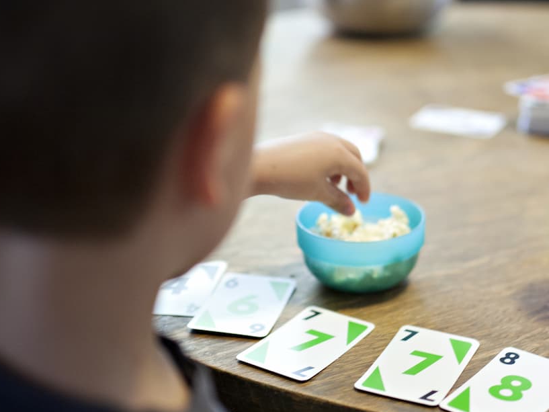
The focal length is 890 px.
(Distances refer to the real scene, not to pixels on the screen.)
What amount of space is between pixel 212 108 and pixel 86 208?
0.10 m

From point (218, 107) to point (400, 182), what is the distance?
2.39ft

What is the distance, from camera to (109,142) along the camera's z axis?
54 cm

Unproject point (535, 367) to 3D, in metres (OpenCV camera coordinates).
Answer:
(0.25, 0.15, 0.83)

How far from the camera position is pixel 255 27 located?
601 millimetres

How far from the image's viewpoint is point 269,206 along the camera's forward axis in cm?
120

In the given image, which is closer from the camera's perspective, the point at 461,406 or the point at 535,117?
the point at 461,406

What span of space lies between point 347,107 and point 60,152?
1083 mm

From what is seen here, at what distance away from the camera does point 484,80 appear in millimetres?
1706

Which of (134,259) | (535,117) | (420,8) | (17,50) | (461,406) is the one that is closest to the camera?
(17,50)

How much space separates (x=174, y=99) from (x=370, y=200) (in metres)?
0.59

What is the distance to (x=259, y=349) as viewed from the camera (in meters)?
0.88

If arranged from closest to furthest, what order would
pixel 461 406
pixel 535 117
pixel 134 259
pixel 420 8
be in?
pixel 134 259 < pixel 461 406 < pixel 535 117 < pixel 420 8

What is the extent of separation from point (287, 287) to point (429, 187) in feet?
1.11

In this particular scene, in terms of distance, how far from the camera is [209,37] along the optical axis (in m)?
0.55

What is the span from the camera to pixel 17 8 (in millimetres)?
502

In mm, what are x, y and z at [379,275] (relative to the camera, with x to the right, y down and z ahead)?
(115, 76, 965)

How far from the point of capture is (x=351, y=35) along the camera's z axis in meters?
2.01

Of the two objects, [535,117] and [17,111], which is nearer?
[17,111]

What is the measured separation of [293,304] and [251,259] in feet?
0.40

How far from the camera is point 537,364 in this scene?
84cm

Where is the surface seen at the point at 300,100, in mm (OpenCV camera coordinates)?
(46, -190, 1611)

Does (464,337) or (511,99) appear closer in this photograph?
(464,337)
